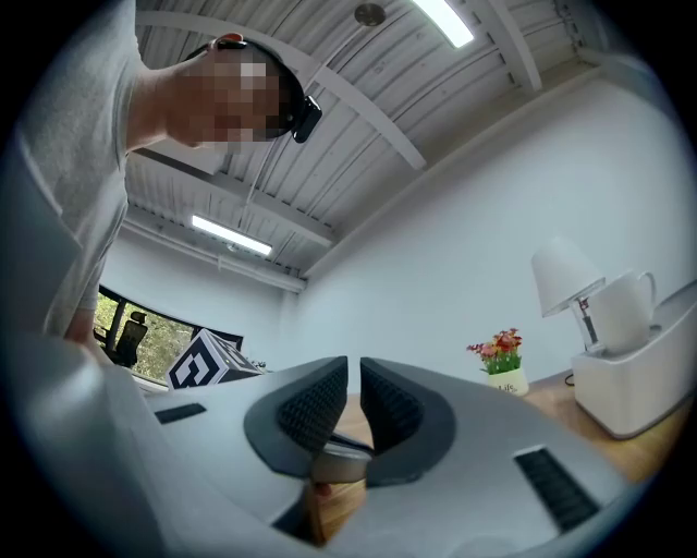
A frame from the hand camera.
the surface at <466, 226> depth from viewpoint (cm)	106.4
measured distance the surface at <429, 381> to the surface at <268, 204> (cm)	247.9
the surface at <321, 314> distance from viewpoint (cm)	233.5
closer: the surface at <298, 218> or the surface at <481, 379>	surface at <481, 379>
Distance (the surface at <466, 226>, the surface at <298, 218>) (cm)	206.0
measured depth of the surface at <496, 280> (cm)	82.1
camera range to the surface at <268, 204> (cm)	198.4
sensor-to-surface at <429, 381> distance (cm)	6.6
